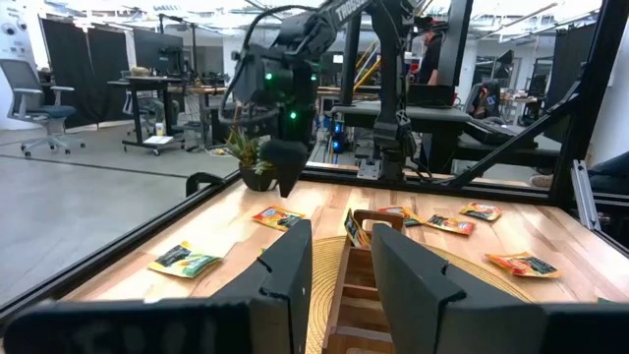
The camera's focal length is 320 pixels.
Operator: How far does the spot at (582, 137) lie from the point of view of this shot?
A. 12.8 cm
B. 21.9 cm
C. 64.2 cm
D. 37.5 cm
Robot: C
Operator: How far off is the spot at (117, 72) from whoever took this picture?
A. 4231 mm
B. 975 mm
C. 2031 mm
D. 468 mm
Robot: A
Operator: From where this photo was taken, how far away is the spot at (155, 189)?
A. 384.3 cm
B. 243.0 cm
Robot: B
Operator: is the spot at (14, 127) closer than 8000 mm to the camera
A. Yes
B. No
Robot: A
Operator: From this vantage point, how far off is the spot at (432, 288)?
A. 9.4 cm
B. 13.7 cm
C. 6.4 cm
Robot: C
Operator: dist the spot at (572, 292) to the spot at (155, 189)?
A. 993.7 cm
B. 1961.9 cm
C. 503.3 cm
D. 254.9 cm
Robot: D
